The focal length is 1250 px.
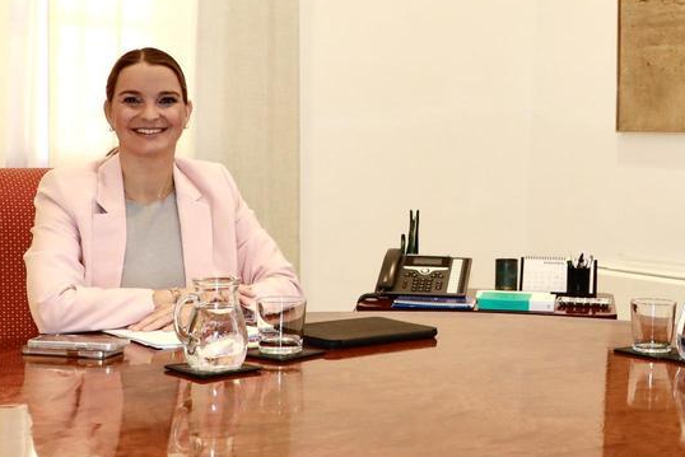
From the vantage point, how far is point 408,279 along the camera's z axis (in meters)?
3.10

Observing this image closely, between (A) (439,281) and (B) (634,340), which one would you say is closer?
(B) (634,340)

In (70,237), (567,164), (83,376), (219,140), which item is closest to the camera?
(83,376)

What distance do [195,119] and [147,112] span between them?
1644mm

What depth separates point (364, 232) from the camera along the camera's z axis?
5359mm

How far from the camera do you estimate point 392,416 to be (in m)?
1.70

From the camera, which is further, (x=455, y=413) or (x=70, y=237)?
(x=70, y=237)

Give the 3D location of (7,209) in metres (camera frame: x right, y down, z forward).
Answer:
(-0.74, -0.04, 2.88)

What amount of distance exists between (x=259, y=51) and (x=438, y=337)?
8.45 feet

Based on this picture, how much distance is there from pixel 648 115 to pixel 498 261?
7.69 feet

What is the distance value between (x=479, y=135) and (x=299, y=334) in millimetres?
3470

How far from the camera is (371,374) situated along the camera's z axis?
2029mm

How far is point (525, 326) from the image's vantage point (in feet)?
8.46

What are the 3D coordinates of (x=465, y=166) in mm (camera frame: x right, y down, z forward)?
(557, -283, 5645)

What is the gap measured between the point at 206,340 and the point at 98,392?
7.8 inches

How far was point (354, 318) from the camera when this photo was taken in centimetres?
252

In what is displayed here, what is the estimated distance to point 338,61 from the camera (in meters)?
5.22

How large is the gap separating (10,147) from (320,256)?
1366 millimetres

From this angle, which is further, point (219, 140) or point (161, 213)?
point (219, 140)

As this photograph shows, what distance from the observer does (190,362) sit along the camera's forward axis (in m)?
2.01

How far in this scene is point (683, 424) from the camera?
1.64 m

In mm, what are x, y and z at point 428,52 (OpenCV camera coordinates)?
(378, -772, 5485)

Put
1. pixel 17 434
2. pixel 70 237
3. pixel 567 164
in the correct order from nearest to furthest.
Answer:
pixel 17 434 → pixel 70 237 → pixel 567 164
